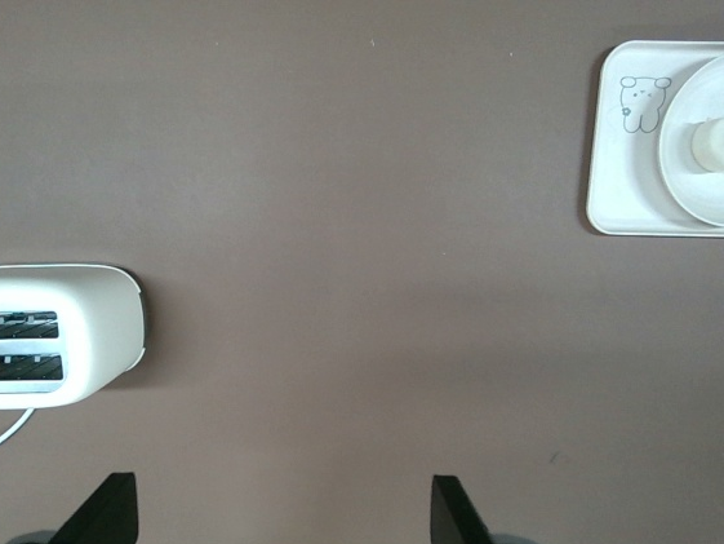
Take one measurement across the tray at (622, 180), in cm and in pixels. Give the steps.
Physical size ≈ 22.3 cm
Edge pixels: (655, 41), (655, 234)
Size in the image = 234 − 41 = 193 px
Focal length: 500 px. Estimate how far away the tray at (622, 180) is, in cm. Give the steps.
Depth = focal length × physical size ÷ size in the image = 500 × 22.3 ÷ 193 = 57.8 cm
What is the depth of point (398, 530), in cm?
68.5
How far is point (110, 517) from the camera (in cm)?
13.2
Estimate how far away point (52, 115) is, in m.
0.593
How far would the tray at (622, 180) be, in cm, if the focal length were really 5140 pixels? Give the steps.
Depth = focal length × physical size ÷ size in the image = 5140 × 22.3 ÷ 193 = 593.9 cm
